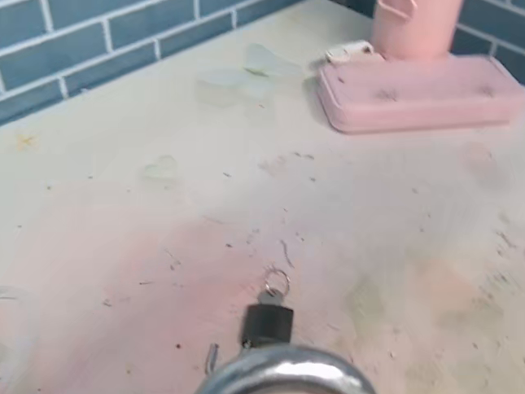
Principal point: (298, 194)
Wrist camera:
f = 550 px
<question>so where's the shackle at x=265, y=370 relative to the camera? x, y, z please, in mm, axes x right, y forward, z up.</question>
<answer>-2, 79, -17</answer>
